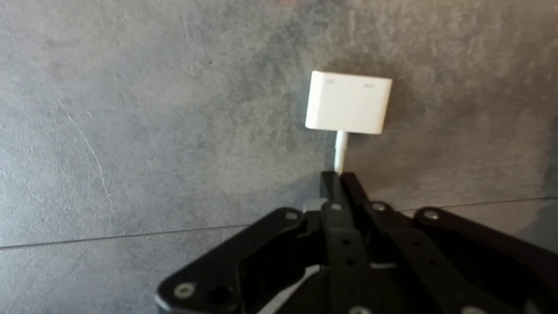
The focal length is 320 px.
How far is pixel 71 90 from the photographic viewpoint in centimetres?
14.8

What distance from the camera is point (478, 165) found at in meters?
0.178

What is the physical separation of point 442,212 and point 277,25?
10.5 centimetres

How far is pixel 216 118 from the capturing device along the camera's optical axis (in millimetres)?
158

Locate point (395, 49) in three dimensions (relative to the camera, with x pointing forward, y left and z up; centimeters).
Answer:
(15.3, -5.5, 5.2)

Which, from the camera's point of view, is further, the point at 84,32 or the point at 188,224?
the point at 188,224

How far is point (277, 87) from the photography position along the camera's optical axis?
0.507ft

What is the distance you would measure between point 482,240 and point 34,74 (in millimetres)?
193

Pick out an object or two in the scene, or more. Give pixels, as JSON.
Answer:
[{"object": "white cable", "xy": [348, 104]}]

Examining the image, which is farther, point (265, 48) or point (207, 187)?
point (207, 187)

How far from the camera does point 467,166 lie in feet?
0.584

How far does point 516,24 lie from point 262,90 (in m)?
0.125

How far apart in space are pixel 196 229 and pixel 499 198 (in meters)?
0.175

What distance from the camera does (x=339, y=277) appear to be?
8.2 cm

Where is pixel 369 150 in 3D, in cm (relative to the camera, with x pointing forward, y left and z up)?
(17.0, -4.7, 0.4)

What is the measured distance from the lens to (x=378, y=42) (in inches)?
5.93

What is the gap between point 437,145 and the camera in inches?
6.77
